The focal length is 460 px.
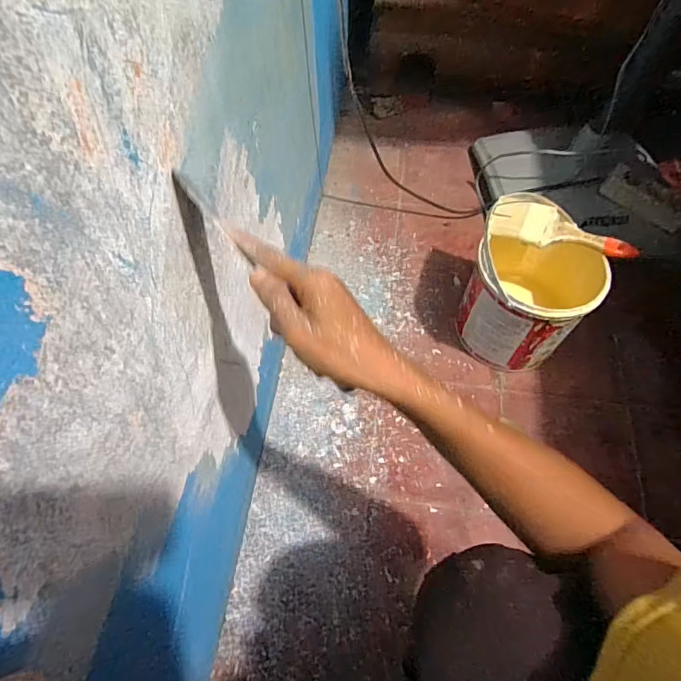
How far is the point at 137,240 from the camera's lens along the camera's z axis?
11.59 inches

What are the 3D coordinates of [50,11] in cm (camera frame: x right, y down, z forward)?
(-12.5, -14.2, 20.1)

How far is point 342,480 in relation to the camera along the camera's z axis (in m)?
0.694

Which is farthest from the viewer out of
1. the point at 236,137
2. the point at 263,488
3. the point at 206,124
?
the point at 263,488

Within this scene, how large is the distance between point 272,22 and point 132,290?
38.9 cm

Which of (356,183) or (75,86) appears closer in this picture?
(75,86)

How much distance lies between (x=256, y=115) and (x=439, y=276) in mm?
481

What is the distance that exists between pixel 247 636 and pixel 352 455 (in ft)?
0.895

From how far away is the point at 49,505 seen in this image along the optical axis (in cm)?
24.1

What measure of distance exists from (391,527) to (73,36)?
64.0 cm

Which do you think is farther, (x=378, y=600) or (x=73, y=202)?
(x=378, y=600)

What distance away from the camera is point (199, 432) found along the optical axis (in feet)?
1.454

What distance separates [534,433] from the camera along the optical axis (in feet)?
2.378

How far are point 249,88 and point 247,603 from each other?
2.055 ft

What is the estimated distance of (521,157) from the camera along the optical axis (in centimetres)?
93.6

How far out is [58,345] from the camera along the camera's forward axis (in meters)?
0.233

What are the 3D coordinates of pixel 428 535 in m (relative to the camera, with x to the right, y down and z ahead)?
(0.125, 0.278, 0.661)

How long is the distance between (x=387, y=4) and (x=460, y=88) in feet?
0.770

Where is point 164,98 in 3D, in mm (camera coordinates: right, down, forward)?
(-116, -159, 306)

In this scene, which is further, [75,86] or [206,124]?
[206,124]

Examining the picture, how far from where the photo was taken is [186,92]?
1.099 ft

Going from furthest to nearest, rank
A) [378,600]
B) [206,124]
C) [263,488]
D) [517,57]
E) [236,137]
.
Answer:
[517,57]
[263,488]
[378,600]
[236,137]
[206,124]

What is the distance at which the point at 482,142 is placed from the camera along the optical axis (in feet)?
3.252
